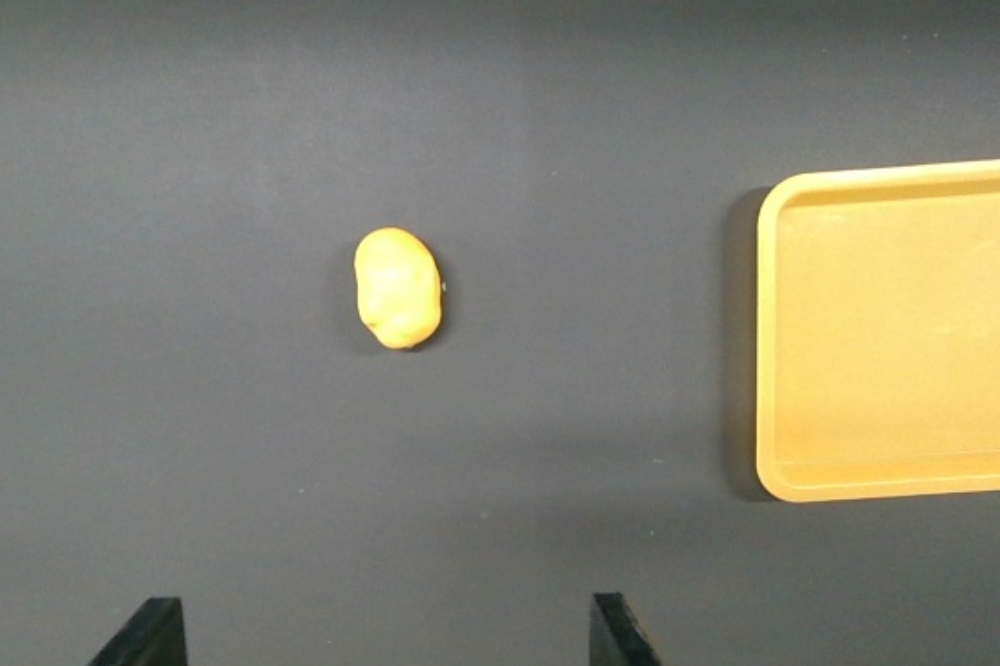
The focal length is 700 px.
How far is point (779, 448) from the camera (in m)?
0.58
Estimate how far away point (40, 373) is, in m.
0.60
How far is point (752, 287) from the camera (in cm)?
57.0
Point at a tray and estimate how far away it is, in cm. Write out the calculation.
Position in the image: (879, 262)
Endpoints: (878, 169), (878, 495)
Size in pixels = 495 − 169 = 326 px
True size ≈ 26.3 cm
Depth = focal length × true size ÷ size in pixels = 700 × 26.3 ÷ 326 = 56.5 cm
